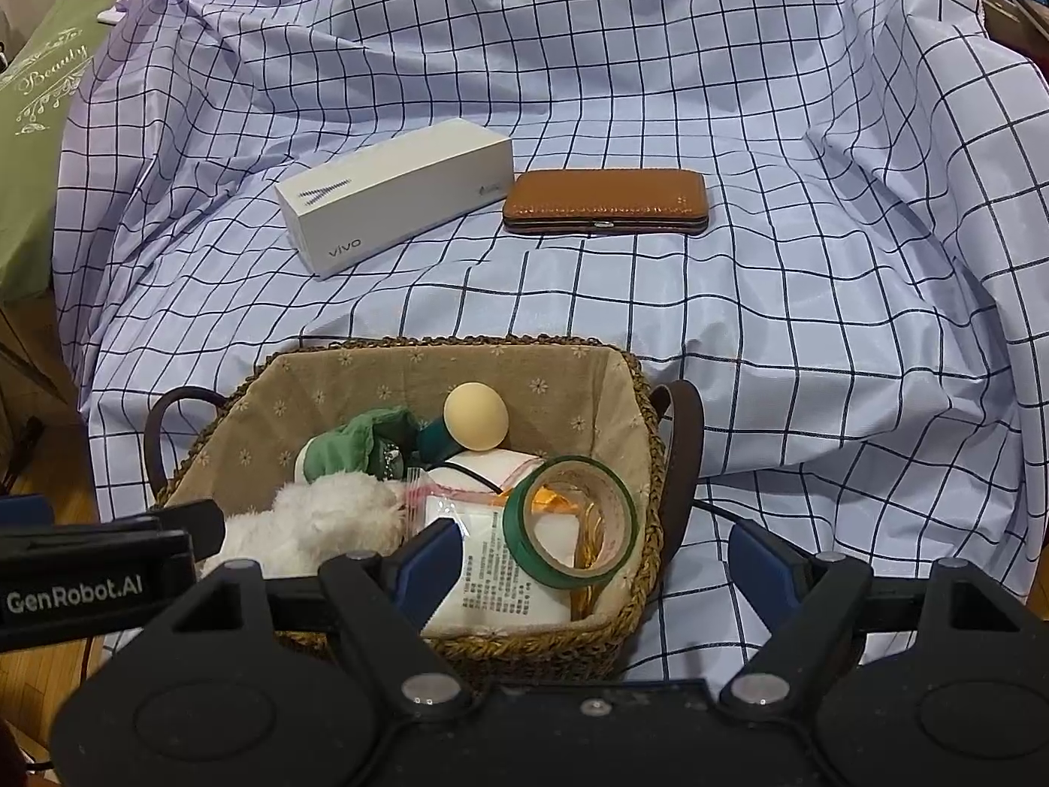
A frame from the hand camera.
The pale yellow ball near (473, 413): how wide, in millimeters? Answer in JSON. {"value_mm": 36}
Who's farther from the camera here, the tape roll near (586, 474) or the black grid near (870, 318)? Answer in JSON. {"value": "black grid"}
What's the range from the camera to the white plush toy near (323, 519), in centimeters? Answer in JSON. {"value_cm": 20.6}
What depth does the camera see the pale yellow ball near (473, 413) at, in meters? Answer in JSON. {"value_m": 0.305}
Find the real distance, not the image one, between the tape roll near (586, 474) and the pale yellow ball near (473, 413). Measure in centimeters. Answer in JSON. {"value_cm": 10.7}
